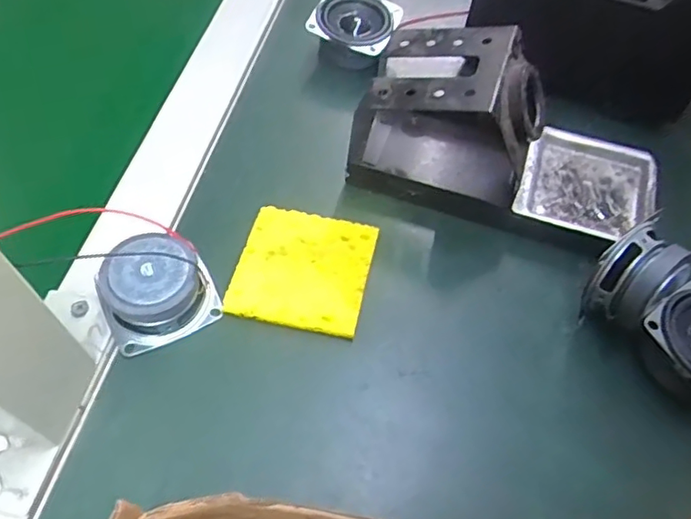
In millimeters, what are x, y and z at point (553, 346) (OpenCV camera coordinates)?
(104, 44, 290)

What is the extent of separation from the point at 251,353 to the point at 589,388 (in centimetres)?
16.2

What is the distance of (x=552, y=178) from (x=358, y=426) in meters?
0.177

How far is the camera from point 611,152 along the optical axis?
33.5 cm

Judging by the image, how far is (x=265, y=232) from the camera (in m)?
0.307

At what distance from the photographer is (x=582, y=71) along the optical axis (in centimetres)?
48.3

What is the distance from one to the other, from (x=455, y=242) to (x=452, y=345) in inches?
2.30

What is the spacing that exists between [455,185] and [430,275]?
0.194ft

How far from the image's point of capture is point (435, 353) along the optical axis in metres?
0.285

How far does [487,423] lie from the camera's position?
0.272 metres

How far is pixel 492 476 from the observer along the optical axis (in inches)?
10.32

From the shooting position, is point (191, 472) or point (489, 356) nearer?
point (191, 472)

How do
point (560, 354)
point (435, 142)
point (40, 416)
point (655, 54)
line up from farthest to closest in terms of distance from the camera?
point (655, 54)
point (435, 142)
point (560, 354)
point (40, 416)

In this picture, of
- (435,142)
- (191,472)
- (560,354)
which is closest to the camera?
(191,472)

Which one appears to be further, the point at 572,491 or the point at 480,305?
the point at 480,305

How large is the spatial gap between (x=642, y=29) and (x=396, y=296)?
26.4 cm

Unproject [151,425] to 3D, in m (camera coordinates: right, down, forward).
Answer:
(-0.086, 0.074, 0.258)

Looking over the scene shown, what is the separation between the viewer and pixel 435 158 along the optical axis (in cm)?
34.6

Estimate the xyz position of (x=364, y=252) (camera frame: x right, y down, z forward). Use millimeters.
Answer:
(10, -3, 306)

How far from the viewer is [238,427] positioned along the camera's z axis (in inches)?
10.63

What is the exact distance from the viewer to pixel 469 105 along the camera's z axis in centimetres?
27.1

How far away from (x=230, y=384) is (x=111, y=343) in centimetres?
6.0

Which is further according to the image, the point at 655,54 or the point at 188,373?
the point at 655,54
